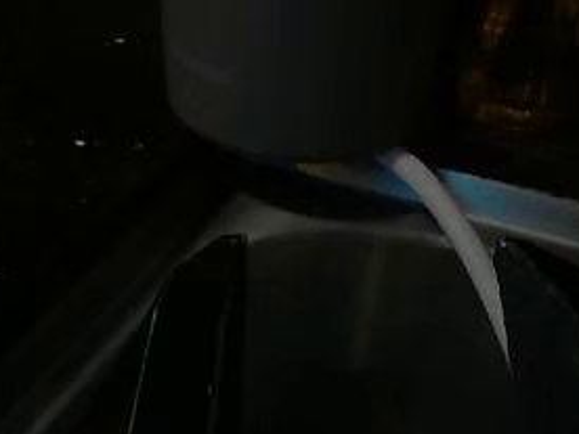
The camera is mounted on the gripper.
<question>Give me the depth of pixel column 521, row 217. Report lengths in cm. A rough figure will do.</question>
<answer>~34 cm</answer>
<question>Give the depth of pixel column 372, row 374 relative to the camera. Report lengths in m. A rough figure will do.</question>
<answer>~0.36 m</answer>
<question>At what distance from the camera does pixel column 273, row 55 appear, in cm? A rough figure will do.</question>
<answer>~30 cm</answer>
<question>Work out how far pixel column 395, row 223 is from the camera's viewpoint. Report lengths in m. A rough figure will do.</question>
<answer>~0.34 m</answer>
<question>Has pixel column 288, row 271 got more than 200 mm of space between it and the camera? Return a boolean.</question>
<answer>true</answer>
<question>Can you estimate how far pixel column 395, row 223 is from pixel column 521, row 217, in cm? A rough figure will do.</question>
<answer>~5 cm</answer>
